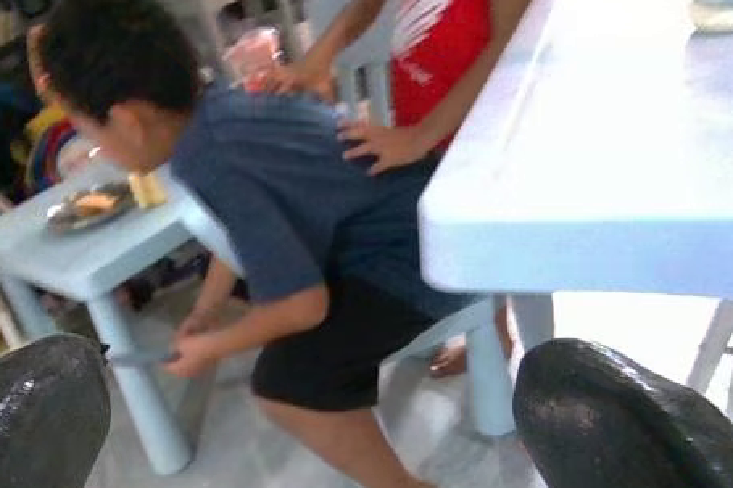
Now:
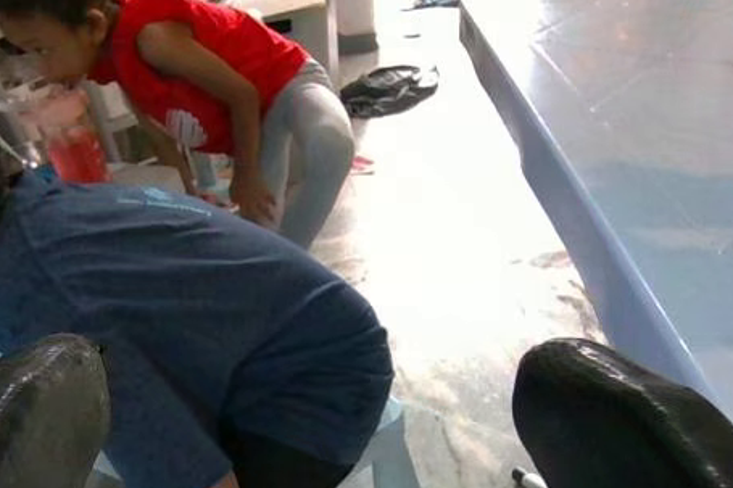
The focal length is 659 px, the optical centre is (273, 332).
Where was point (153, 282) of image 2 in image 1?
[284, 151]
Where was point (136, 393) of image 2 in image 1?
[261, 217]
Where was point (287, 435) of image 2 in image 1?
[373, 279]
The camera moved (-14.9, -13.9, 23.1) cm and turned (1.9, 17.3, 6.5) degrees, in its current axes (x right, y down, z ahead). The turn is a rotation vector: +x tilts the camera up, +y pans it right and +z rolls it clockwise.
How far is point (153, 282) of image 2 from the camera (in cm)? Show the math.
Same point in image 1: (284, 151)
Lens distortion: small
Corrected for the turn = (284, 151) rotated by (-1.9, -17.3, -6.5) degrees = (60, 178)
Disparity in y = 178 − 282 = -104 px
Pixels from centre = 178 − 332 = -154 px
Depth = (focal length × move down − pixels from centre × move ahead) / disparity = (659 × (-13.9) − (-154) × 23.1) / (-104) = (-9160.1 − (-3557.4)) / (-104) = -5602.7 / (-104) = 53.9 cm
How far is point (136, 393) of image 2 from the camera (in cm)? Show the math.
Same point in image 1: (261, 217)
Lens distortion: small
Corrected for the turn = (261, 217) rotated by (-1.9, -17.3, -6.5) degrees = (43, 248)
Disparity in y = 248 − 393 = -145 px
Pixels from centre = 248 − 332 = -84 px
Depth = (focal length × move down − pixels from centre × move ahead) / disparity = (659 × (-13.9) − (-84) × 23.1) / (-145) = (-9160.1 − (-1940.4)) / (-145) = -7219.7 / (-145) = 49.8 cm
